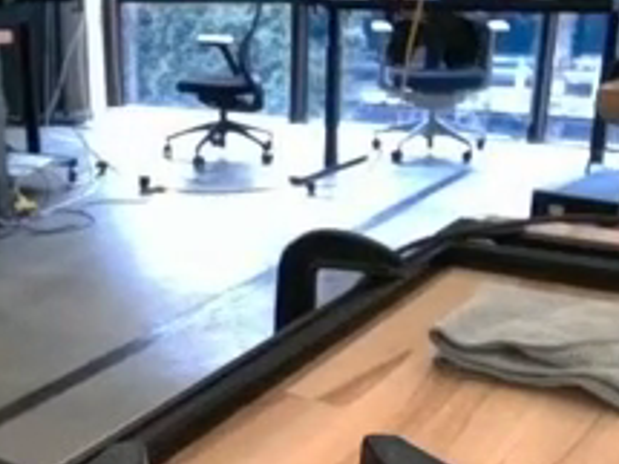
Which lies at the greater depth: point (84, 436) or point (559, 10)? Point (559, 10) sits farther back.
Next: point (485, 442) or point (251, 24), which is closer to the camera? The closer one is point (485, 442).
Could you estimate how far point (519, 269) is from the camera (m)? Maybe 0.81 m.
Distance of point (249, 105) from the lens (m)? The camera is 5.31 m from point (249, 105).
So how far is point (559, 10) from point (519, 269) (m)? roughly 3.29 m
